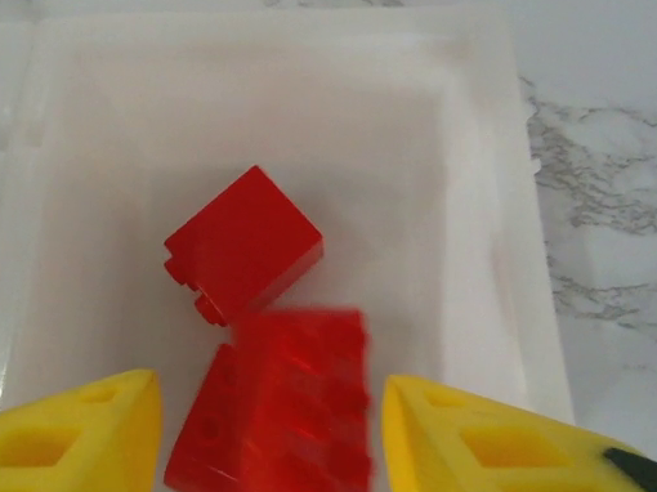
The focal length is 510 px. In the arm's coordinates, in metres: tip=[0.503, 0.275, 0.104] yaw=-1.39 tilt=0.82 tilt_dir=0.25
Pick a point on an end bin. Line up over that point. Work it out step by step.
End bin: at (521, 187)
Spot straight below the gripper: (283, 403)
Error right in the image ≈ 0.055 m
Error up in the image ≈ 0.044 m
Image right, in the arm's axes = (cos(yaw), sin(yaw)) = (cos(-1.39), sin(-1.39)) = (0.180, -0.984)
Image up, in the arm's axes = (-sin(yaw), cos(yaw)) = (0.984, 0.180)
Move = error right × image right + error up × image up = 0.055 × (0.180, -0.984) + 0.044 × (0.984, 0.180) = (0.053, -0.046) m
New position = tip + move = (0.503, 0.275) + (0.053, -0.046) = (0.556, 0.229) m
Distance to move = √(0.053² + (-0.046)²) = 0.070 m
Lined up already (within 0.02 m)? 0.070 ≥ 0.02, so no
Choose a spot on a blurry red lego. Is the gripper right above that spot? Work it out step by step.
Blurry red lego: at (302, 380)
Spot straight below the gripper: (283, 403)
Error right in the image ≈ 0.005 m
Error up in the image ≈ 0.005 m
Image right, in the arm's axes = (cos(yaw), sin(yaw)) = (cos(-1.39), sin(-1.39)) = (0.180, -0.984)
Image up, in the arm's axes = (-sin(yaw), cos(yaw)) = (0.984, 0.180)
Move = error right × image right + error up × image up = 0.005 × (0.180, -0.984) + 0.005 × (0.984, 0.180) = (0.006, -0.004) m
New position = tip + move = (0.503, 0.275) + (0.006, -0.004) = (0.509, 0.271) m
Distance to move = √(0.006² + (-0.004)²) = 0.007 m
Lined up (within 0.02 m)? 0.007 < 0.02, so yes
